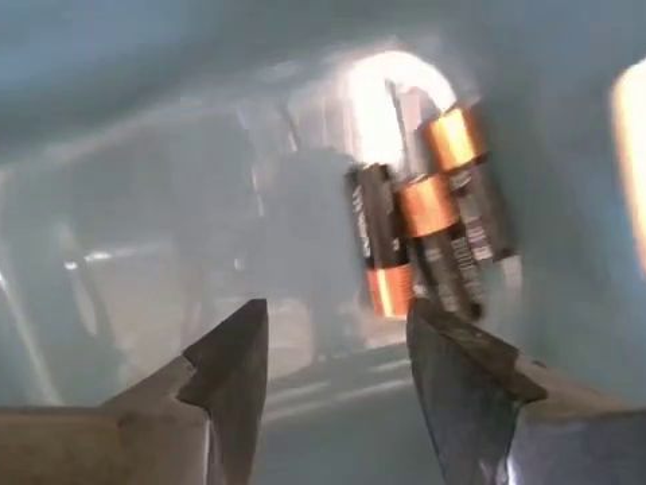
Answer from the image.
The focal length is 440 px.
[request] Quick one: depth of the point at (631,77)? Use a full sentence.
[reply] Seen from the camera, the point at (631,77) lies at a depth of 9.0cm.
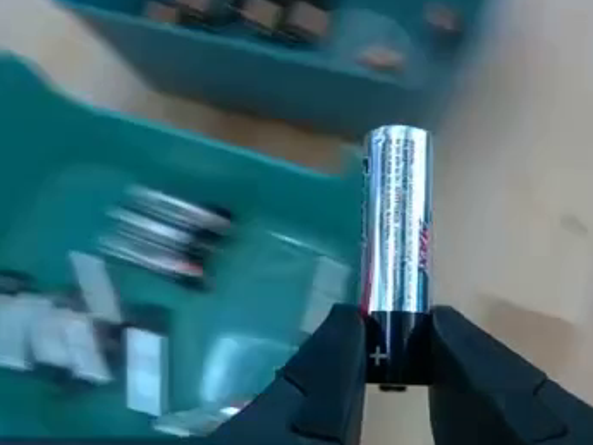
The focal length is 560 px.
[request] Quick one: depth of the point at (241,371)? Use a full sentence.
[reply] Seen from the camera, the point at (241,371) lies at a depth of 25.2cm.
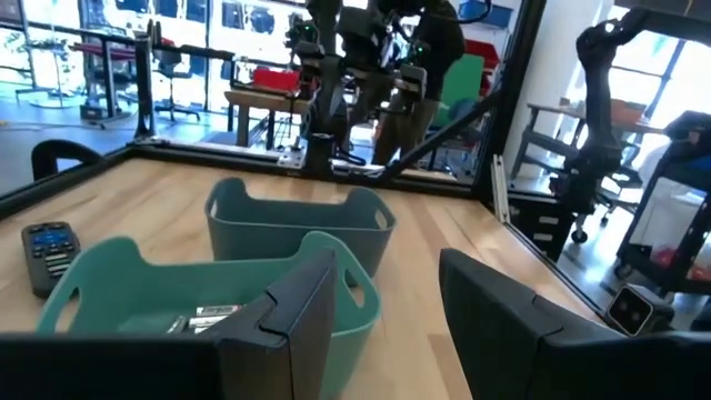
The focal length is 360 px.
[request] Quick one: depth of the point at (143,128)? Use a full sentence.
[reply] Seen from the camera, the point at (143,128) lies at a depth of 274.8cm.
